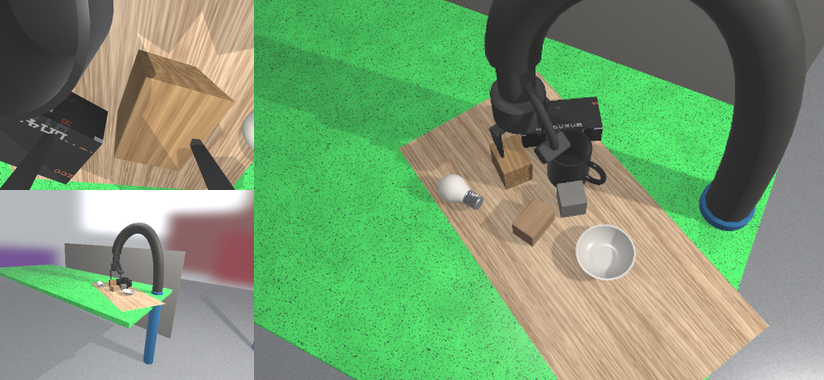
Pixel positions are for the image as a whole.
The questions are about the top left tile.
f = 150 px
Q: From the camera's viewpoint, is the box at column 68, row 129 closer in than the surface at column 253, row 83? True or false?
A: true
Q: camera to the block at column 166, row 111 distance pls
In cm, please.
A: 8.7 centimetres
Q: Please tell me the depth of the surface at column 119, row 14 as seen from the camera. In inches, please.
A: 4.4 inches
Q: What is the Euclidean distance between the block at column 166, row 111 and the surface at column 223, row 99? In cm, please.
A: 3.1 centimetres
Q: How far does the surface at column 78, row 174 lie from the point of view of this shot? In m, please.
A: 0.211 metres
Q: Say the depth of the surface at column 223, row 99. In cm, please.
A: 8.3 centimetres
